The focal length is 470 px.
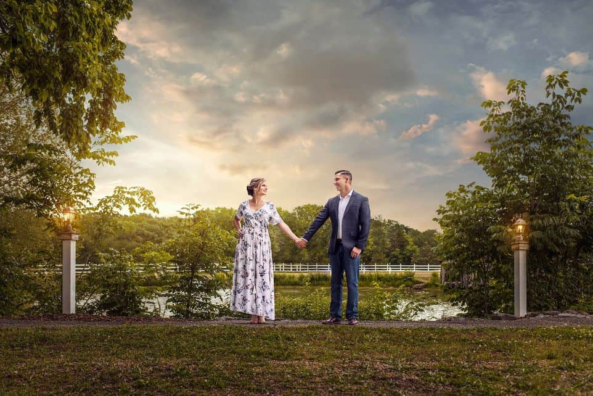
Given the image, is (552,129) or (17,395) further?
(552,129)

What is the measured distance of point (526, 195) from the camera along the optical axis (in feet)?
32.7

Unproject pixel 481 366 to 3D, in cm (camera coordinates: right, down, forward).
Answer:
(175, 159, 446)

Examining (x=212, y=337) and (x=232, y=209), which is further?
(x=232, y=209)

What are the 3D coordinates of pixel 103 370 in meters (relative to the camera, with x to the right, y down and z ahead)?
(-1.80, 1.61, 4.40)

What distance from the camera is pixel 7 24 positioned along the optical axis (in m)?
7.29

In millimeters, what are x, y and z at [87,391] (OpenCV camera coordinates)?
(-1759, 1629, 3961)

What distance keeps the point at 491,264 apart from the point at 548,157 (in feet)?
8.10

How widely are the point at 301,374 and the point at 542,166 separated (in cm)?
755

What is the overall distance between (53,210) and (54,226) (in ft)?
1.25

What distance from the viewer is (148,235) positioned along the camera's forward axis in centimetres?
4162

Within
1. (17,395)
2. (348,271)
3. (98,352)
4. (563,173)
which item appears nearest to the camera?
(17,395)

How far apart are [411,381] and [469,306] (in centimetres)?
649

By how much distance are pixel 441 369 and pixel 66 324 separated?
5.49 meters

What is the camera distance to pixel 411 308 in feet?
29.9

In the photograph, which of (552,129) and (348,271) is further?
(552,129)

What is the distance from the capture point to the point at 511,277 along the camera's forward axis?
975cm

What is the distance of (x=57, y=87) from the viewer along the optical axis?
26.1 feet

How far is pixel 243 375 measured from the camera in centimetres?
423

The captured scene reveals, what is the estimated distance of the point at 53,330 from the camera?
617 centimetres

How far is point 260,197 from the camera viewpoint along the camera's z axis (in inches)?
271

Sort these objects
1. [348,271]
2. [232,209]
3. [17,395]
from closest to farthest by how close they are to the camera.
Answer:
[17,395] < [348,271] < [232,209]

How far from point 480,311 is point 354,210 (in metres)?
5.15
